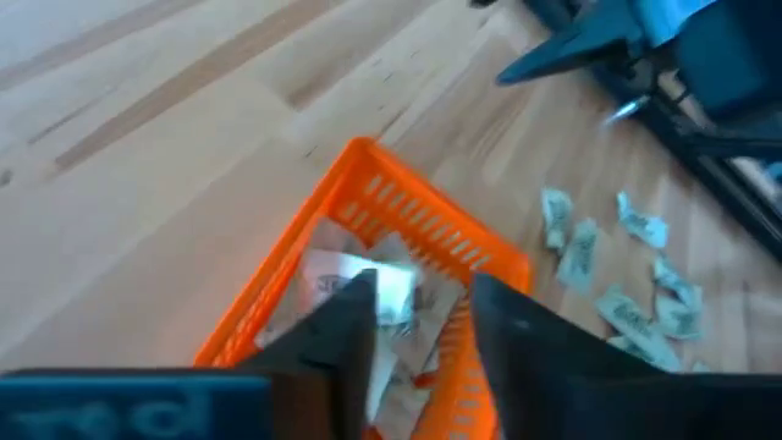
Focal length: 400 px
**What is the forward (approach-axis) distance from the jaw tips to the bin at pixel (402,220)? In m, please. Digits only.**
0.098

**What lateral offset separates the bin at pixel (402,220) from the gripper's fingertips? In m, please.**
0.006 left

